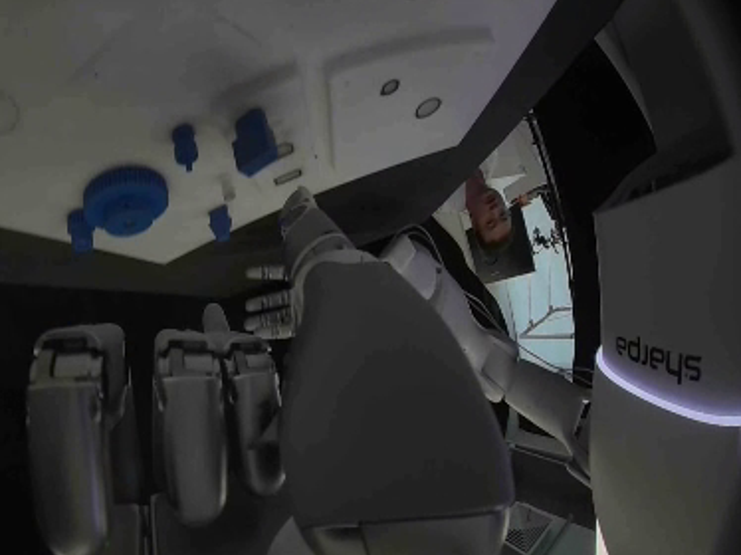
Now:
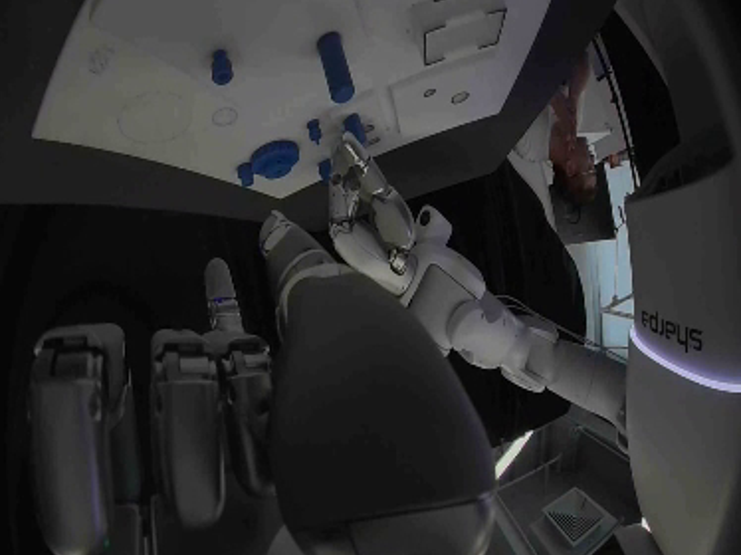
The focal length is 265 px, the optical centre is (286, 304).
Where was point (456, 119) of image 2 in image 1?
[409, 149]
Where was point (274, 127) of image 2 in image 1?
[110, 137]
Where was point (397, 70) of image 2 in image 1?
[344, 26]
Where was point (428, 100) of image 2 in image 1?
[384, 103]
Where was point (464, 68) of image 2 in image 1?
[450, 49]
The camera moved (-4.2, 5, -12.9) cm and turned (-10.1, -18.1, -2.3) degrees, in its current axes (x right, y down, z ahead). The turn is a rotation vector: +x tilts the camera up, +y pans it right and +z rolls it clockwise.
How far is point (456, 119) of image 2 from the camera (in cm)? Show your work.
Match in image 1: (409, 149)
Lens distortion: too large to triangulate
Depth ~ 28.6 cm
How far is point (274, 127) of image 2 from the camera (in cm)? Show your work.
Match in image 1: (110, 137)
Lens distortion: too large to triangulate
Depth ~ 25.4 cm
